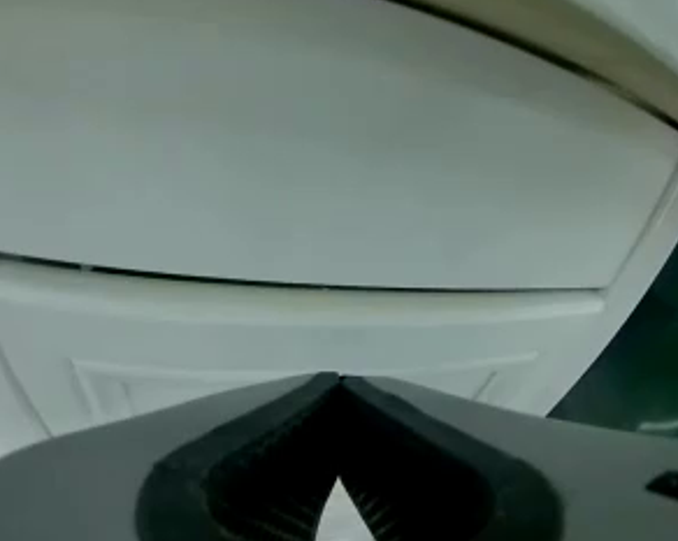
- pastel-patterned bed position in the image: Can't see any pastel-patterned bed
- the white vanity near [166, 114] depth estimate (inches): 3.7
